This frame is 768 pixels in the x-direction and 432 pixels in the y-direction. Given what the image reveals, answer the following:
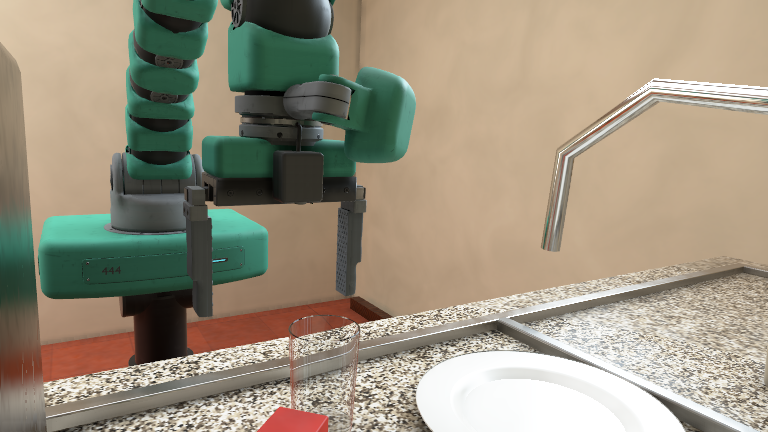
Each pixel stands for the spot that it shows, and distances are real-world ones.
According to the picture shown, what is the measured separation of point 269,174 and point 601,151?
1.855 meters

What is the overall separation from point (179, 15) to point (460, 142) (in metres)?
2.095

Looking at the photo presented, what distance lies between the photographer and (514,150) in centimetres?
233.7

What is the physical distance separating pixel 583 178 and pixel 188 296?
1.612 metres

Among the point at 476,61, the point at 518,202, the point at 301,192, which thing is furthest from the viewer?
the point at 476,61

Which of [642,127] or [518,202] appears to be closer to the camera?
[642,127]

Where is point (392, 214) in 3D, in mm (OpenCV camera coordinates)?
(55, -10, 3254)

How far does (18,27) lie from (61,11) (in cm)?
21.3

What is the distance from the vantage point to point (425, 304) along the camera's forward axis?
2.996 metres

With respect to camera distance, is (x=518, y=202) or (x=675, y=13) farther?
(x=518, y=202)

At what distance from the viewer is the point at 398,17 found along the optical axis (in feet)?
10.119

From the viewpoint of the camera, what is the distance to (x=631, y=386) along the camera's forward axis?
607 millimetres

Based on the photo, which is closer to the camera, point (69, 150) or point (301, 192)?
point (301, 192)

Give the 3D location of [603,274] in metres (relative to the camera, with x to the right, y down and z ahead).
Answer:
(0.863, 0.230, 1.976)

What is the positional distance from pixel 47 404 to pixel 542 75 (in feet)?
6.909

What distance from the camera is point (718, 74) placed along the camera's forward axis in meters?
1.593

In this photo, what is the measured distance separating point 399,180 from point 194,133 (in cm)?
127.3

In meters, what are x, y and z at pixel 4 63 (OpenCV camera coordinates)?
(-0.222, -0.089, 0.294)

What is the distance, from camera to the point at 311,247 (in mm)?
3551

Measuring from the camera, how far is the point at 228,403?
564 mm

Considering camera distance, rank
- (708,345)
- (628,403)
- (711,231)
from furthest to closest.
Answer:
(711,231), (708,345), (628,403)

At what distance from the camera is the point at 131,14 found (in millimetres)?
2748

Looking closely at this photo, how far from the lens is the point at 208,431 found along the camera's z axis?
0.511m
